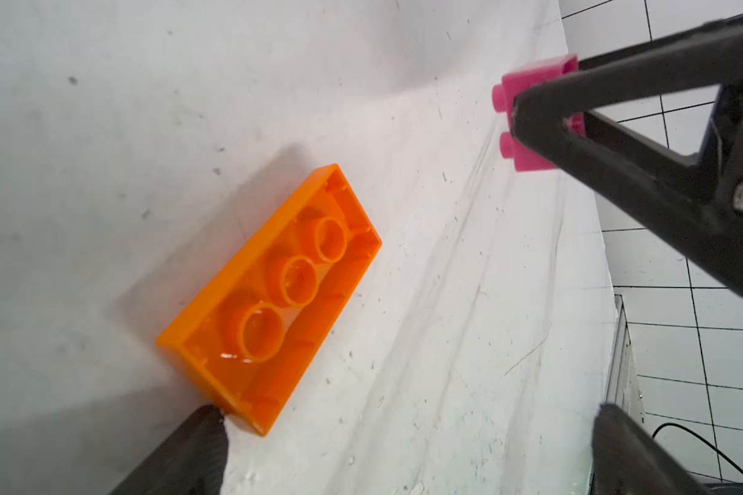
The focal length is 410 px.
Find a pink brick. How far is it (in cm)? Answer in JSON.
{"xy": [536, 76], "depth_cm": 13.8}
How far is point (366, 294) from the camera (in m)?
0.149
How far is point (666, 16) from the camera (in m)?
0.485
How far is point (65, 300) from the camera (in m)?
0.078
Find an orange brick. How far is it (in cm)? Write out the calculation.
Position in the image: (269, 300)
Edge pixels: (205, 394), (365, 213)
Span in pixels = sqrt((365 - 205)**2 + (394 - 213)**2) = 242 px
Real span ~ 6.5 cm
Depth = focal length * real span / span in pixels = 410 * 6.5 / 242 = 11.0 cm
